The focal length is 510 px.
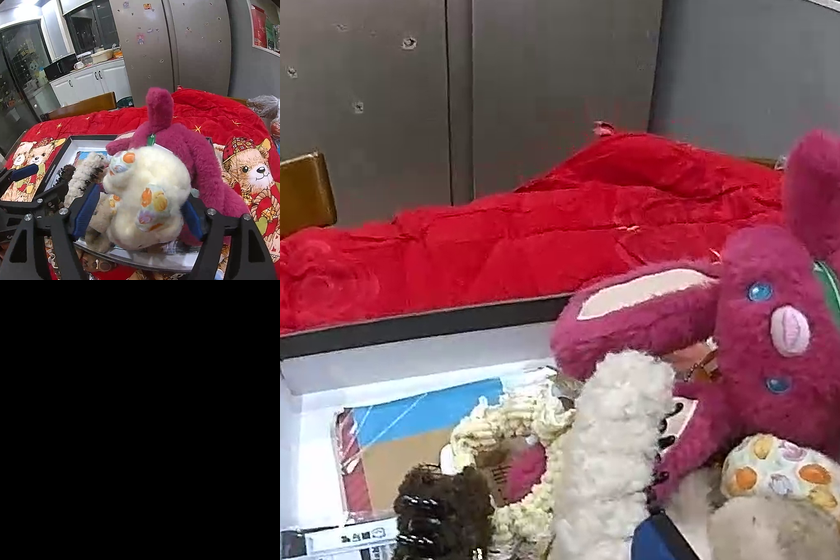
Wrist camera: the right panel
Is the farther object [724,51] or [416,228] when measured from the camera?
[724,51]

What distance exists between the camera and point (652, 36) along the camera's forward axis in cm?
113.2

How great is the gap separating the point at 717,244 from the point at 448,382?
0.240 meters

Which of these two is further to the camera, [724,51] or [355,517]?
[724,51]

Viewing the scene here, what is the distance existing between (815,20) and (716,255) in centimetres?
74.2

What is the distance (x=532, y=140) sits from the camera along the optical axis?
1.188 meters

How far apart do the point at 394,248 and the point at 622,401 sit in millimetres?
221

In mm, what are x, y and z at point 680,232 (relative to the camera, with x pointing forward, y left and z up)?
(386, -94, 39)

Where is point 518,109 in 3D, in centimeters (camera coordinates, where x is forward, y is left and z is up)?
(113.0, 8.0, 39.7)

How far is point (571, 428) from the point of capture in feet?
0.511

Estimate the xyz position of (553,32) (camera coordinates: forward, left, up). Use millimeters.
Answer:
(1050, -10, 559)

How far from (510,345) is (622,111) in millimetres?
1099

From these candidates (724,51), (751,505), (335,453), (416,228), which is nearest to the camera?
(751,505)

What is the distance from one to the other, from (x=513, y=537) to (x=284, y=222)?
14.82 inches

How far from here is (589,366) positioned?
0.206 meters

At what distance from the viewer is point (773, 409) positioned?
0.167m

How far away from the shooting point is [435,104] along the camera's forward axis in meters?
1.058

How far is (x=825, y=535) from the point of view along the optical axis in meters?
0.129

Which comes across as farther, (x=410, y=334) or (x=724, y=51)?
(x=724, y=51)

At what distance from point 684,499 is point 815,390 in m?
0.065

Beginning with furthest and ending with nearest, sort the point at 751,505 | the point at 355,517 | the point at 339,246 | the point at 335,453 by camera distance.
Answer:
the point at 339,246
the point at 335,453
the point at 355,517
the point at 751,505

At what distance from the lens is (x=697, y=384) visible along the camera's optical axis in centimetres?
20.1

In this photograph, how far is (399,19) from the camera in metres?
0.916
